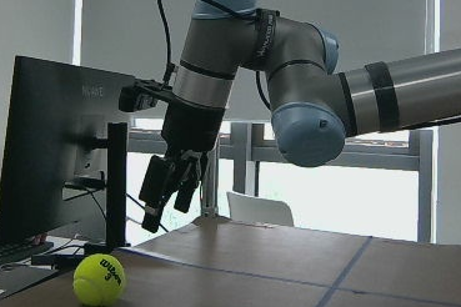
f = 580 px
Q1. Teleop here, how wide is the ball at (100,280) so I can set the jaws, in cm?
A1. 6.9 centimeters

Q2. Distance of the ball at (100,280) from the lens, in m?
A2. 0.761 meters

